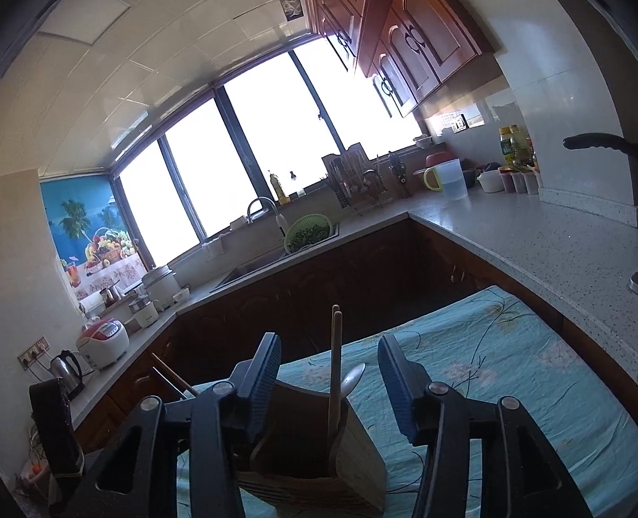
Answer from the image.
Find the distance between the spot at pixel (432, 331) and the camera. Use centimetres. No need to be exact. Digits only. 38
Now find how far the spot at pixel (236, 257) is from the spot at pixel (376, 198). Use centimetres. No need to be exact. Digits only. 112
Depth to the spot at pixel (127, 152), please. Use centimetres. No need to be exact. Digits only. 174
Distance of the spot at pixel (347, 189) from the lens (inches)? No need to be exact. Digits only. 64
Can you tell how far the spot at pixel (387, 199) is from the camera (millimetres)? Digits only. 1601
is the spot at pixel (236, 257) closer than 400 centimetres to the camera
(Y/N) Y
